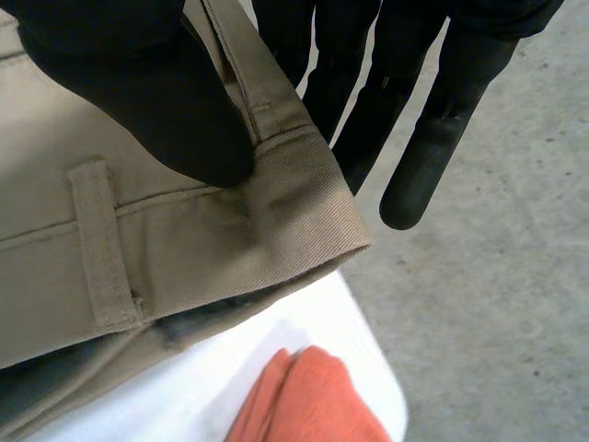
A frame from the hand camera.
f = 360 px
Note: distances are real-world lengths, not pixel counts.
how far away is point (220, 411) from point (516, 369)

47.1 centimeters.

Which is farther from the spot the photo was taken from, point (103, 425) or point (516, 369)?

Point (516, 369).

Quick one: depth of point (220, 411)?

32.0 centimeters.

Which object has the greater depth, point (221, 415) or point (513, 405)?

Point (513, 405).

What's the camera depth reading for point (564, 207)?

48.9 centimeters.

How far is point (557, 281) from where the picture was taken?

50.7 centimeters.

